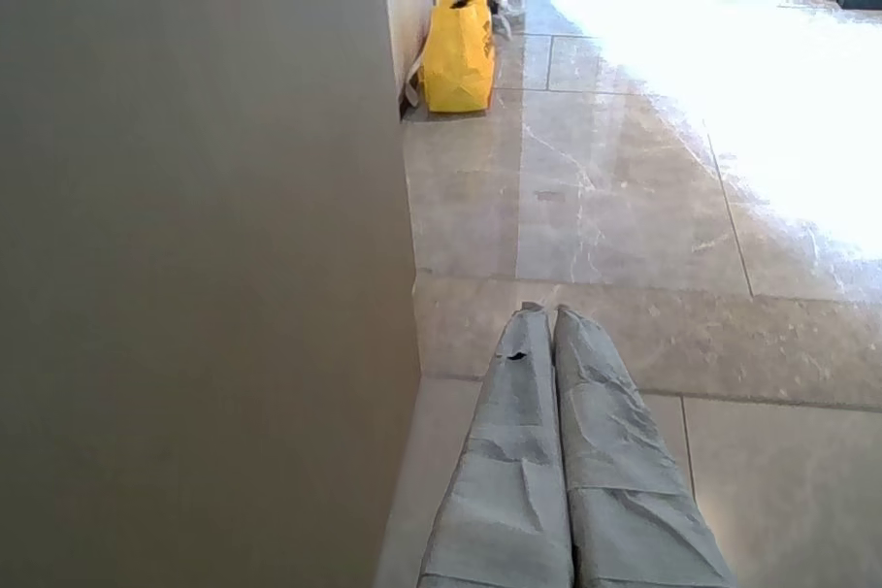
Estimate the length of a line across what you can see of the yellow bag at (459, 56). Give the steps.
Actual span ≈ 18.7 cm
Edges: (422, 56), (494, 56)
Span in pixels = 494 - 422 = 72 px
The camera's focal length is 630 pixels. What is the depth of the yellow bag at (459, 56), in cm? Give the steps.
Distance from the camera = focal length * actual span / span in pixels = 630 * 18.7 / 72 = 163.6 cm
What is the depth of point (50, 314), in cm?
23.3
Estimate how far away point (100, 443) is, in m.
0.265
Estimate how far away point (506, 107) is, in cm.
169.5
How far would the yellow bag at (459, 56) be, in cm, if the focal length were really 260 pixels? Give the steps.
Distance from the camera = focal length * actual span / span in pixels = 260 * 18.7 / 72 = 67.5 cm
